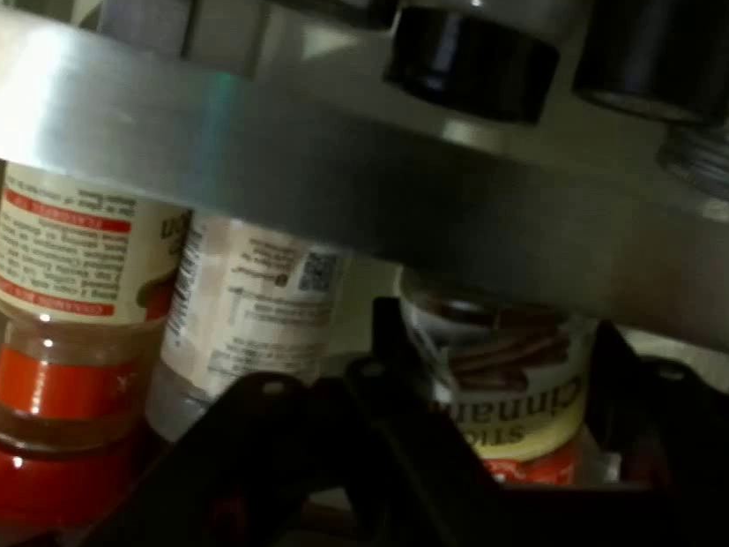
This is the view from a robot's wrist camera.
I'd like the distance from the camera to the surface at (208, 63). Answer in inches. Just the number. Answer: 7.3
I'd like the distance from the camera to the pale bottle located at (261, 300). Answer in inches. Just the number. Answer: 6.0
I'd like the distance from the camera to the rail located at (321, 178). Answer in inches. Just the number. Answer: 4.5
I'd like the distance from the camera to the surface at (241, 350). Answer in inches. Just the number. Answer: 6.1
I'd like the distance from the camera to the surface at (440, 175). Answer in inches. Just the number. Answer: 4.5
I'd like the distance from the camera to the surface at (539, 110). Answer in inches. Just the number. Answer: 6.4
